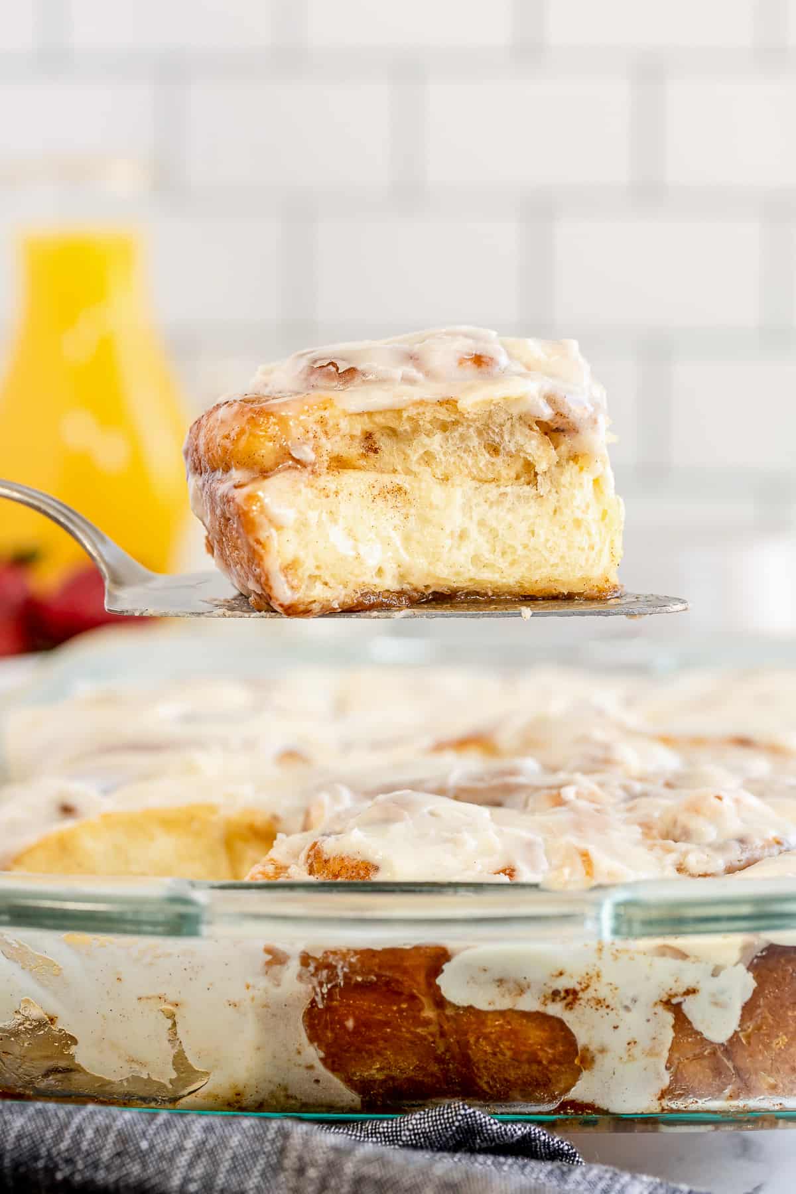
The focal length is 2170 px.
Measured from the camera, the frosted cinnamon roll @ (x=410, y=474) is 43.1 centimeters away.
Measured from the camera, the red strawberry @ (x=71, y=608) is 67.0 centimeters away.
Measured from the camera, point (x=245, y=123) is 86.6 centimeters away.
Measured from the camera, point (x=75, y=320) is 77.5 centimeters away.
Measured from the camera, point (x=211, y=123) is 86.5 centimeters away.
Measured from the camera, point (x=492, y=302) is 87.3 centimeters away.
